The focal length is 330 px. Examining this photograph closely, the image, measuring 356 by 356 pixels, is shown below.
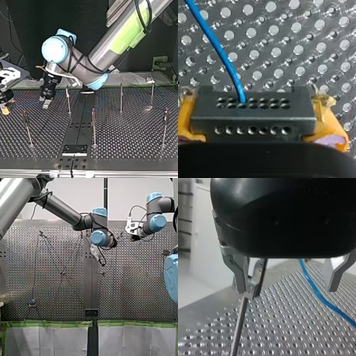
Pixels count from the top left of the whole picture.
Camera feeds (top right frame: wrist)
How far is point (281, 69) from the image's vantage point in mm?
308

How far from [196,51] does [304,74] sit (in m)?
0.10

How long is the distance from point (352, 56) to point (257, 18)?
9.0 centimetres

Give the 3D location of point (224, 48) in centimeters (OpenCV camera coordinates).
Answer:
(-3.9, -3.7, 30.3)

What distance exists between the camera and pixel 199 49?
1.012ft

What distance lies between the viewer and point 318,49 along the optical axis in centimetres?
30.0

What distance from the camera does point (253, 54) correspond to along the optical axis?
30.5cm

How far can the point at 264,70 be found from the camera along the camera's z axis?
0.31 metres

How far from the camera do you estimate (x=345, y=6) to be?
0.28 m

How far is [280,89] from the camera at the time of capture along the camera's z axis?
315 mm

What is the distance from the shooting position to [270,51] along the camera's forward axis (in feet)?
0.99

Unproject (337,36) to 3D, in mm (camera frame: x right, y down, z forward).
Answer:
(61, -46, 294)

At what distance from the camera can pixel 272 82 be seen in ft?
1.03

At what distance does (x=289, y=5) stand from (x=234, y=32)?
0.05 m

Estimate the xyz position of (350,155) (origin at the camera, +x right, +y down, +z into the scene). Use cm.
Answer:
(8.3, 6.6, 33.9)

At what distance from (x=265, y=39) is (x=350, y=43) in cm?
7.4
